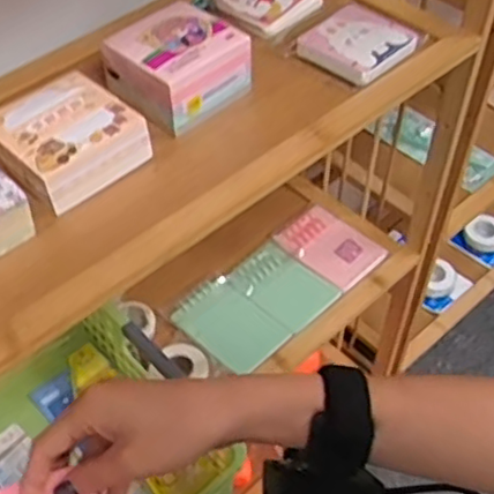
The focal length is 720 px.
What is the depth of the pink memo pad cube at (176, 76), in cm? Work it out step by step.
Endpoints: (122, 99), (236, 27)
True size ≈ 10.0 cm
Size in pixels = √((236 - 122)² + (99 - 27)²) = 135 px
Distance from the camera = focal length × true size / size in pixels = 720 × 10.0 / 135 = 53.3 cm
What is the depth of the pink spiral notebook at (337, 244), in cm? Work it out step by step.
Endpoints: (293, 221), (368, 273)
True size ≈ 10.3 cm
Size in pixels = √((368 - 293)² + (273 - 221)²) = 91 px
Distance from the camera = focal length × true size / size in pixels = 720 × 10.3 / 91 = 81.5 cm
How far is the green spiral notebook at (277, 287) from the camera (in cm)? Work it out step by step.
Endpoints: (246, 258), (320, 315)
True size ≈ 10.0 cm
Size in pixels = √((320 - 246)² + (315 - 258)²) = 93 px
Distance from the camera = focal length × true size / size in pixels = 720 × 10.0 / 93 = 77.4 cm
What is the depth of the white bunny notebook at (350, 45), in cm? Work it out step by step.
Endpoints: (295, 52), (419, 38)
True size ≈ 10.0 cm
Size in pixels = √((419 - 295)² + (52 - 38)²) = 125 px
Distance from the camera = focal length × true size / size in pixels = 720 × 10.0 / 125 = 57.6 cm
